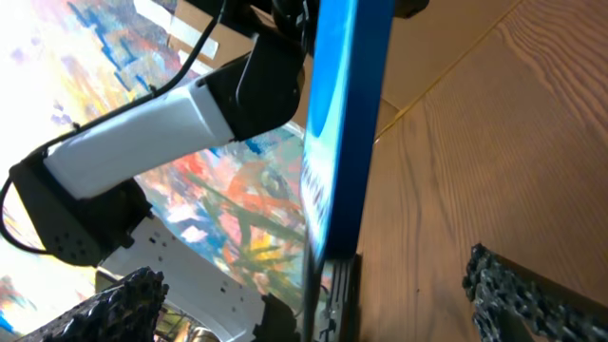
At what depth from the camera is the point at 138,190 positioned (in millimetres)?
357

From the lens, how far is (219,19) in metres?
0.220

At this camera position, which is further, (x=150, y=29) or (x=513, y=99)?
(x=150, y=29)

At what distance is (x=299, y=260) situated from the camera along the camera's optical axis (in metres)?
1.289

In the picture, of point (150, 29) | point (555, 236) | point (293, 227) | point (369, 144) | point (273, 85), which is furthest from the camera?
point (293, 227)

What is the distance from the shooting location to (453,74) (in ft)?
2.154

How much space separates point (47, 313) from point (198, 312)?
3.304 m

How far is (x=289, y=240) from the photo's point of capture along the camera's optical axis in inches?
48.12

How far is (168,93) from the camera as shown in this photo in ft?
0.838

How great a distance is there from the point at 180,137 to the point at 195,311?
8.56 inches

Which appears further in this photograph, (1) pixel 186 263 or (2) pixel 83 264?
(1) pixel 186 263

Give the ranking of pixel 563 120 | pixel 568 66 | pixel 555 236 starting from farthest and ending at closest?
pixel 568 66, pixel 563 120, pixel 555 236

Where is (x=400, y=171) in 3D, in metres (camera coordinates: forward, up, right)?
(0.632, -0.004, 0.204)

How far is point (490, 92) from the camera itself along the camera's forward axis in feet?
1.669

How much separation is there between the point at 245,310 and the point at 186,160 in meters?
0.772

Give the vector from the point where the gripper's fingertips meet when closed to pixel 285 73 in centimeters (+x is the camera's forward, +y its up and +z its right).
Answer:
(13.4, 10.6, -1.1)

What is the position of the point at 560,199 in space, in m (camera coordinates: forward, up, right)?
(0.309, -0.031, 0.264)

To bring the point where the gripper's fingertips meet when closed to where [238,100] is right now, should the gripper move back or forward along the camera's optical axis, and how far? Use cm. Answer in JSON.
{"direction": "forward", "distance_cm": 14.3}

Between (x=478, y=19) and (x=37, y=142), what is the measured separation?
1390 millimetres

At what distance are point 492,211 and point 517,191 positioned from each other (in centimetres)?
3.6

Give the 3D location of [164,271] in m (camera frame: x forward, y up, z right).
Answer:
(0.349, -0.116, -0.155)

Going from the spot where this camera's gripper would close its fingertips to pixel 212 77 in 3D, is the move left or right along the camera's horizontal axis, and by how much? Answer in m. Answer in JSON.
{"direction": "left", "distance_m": 0.067}

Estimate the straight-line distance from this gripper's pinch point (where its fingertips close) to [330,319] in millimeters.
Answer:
455

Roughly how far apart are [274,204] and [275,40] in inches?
36.14

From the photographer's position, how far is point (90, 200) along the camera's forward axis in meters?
0.303

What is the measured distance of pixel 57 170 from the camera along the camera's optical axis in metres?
0.276
